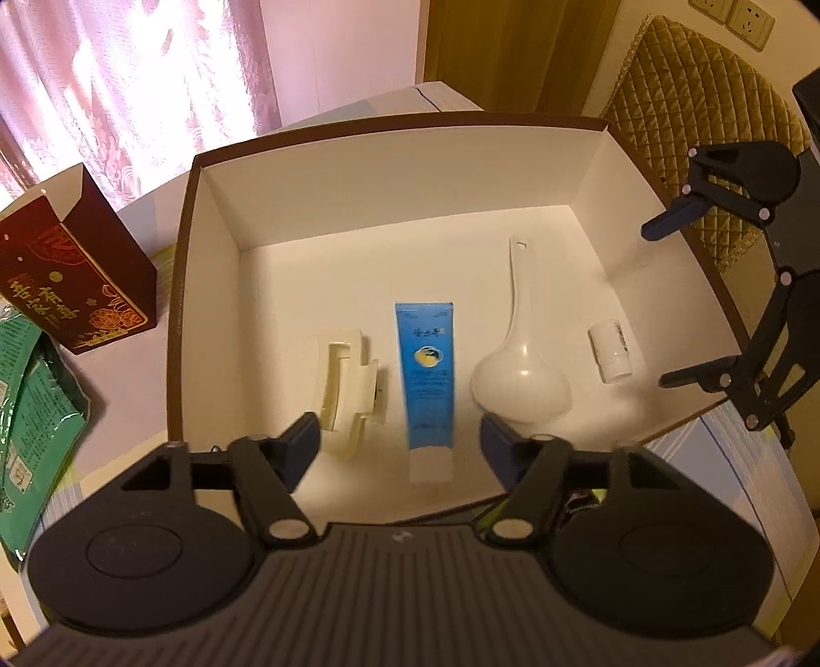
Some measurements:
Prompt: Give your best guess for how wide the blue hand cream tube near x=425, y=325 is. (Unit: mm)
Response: 34

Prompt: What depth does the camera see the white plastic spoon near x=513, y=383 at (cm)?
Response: 26.0

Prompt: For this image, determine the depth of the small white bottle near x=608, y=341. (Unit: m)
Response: 0.269

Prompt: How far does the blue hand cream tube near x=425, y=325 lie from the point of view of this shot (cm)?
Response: 29.0

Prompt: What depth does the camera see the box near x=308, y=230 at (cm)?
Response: 32.2

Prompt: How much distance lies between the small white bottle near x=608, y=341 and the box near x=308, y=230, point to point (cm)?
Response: 26.8

